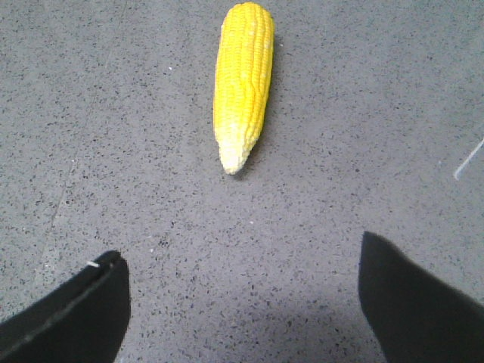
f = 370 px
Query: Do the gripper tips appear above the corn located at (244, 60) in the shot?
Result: No.
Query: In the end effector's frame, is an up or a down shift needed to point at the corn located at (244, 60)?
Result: Go up.
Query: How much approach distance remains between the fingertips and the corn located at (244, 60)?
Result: 23.7 cm from the fingertips.
